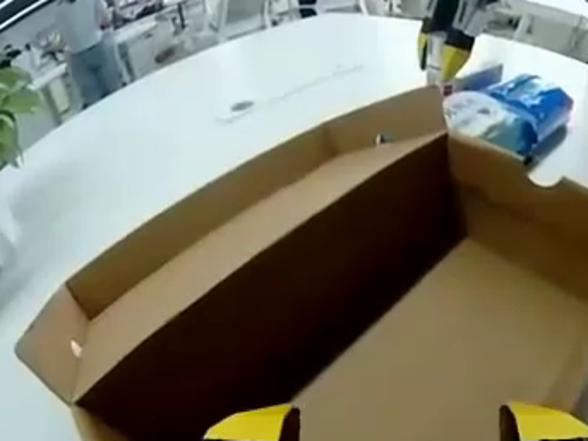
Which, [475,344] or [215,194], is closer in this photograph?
[475,344]

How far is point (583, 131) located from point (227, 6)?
252.9 cm

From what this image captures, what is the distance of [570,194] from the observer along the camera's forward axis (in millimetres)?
176

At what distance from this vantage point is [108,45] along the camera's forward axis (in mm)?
2312

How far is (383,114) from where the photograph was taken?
299 mm

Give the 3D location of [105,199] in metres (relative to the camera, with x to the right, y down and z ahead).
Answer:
(-0.262, -0.033, 0.452)

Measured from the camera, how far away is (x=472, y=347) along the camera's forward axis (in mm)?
202

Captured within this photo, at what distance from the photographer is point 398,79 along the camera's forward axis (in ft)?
1.837

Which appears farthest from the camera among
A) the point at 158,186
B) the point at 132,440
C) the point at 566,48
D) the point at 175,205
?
the point at 566,48

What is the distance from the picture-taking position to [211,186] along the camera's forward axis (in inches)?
12.64

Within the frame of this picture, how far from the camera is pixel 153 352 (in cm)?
15.8

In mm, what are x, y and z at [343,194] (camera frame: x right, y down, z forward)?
(28, -14, 203)

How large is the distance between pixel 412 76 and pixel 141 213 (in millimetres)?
470

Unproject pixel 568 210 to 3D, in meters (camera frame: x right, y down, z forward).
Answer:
(0.170, -0.010, 0.182)

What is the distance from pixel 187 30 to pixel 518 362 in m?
3.305

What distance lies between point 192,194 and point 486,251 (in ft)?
0.822

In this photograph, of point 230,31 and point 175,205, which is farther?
point 230,31

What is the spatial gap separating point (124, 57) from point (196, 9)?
0.859m

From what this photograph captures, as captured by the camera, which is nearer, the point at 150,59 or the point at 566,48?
the point at 566,48

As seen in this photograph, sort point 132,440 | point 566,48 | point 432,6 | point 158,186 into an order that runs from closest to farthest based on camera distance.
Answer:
point 132,440 < point 432,6 < point 158,186 < point 566,48

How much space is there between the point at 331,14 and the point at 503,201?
1.195 m

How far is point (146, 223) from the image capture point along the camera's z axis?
11.59 inches

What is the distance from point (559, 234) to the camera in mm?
195
